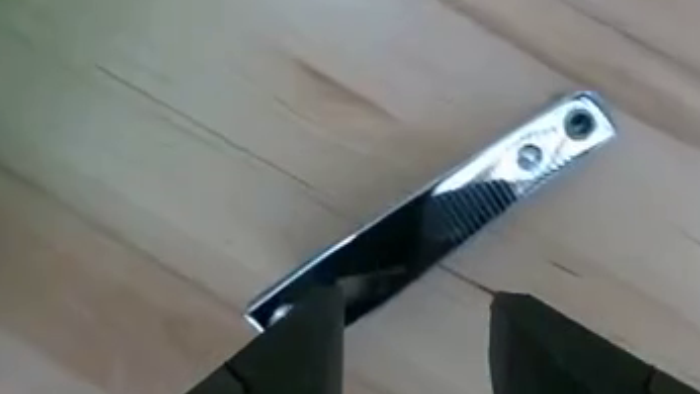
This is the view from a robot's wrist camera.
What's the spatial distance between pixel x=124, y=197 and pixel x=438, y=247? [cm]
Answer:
6.8 cm
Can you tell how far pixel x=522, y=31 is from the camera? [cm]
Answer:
12.9 cm
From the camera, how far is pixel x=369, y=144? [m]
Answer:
0.135 m
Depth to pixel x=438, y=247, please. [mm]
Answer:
132 mm
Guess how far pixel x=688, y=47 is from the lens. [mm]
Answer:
126 mm
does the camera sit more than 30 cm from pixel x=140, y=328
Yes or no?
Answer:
no
